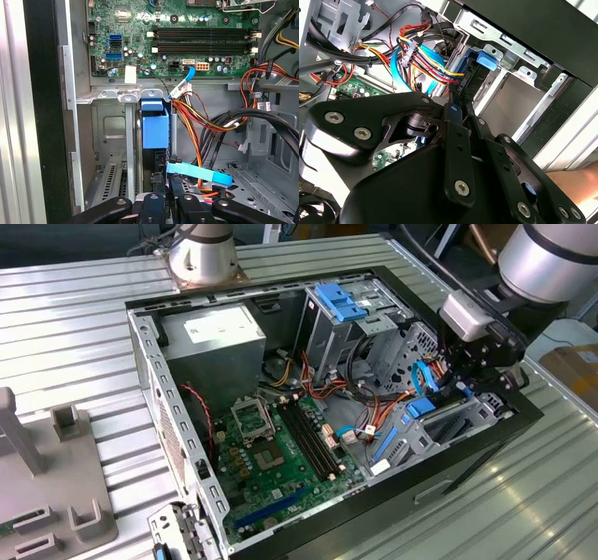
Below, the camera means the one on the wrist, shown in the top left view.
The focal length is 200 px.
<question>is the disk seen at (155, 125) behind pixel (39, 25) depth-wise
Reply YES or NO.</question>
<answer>YES.</answer>
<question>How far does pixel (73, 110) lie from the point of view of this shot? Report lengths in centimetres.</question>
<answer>15 cm.</answer>
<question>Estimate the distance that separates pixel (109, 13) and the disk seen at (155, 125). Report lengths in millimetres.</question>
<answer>Roughly 203 mm in a straight line.</answer>
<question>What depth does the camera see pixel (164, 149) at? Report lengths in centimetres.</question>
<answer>Estimated at 17 cm.</answer>
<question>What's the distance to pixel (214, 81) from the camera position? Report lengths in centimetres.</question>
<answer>About 32 cm from the camera.</answer>
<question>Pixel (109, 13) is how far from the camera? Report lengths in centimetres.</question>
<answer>28 cm from the camera.</answer>
